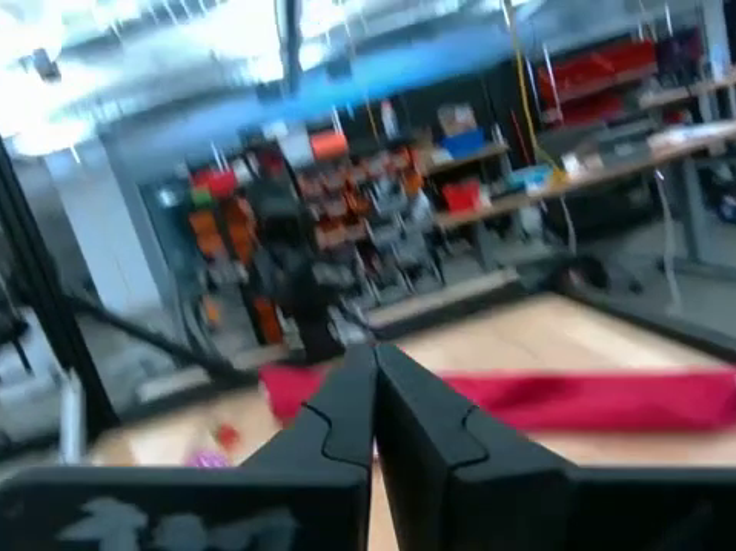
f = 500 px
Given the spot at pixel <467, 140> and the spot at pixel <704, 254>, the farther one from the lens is the spot at pixel <467, 140>.
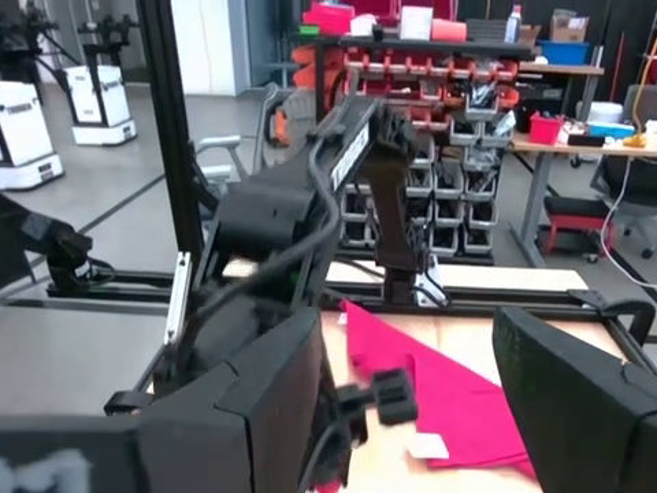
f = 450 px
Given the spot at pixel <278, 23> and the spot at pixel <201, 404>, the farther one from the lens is the spot at pixel <278, 23>.
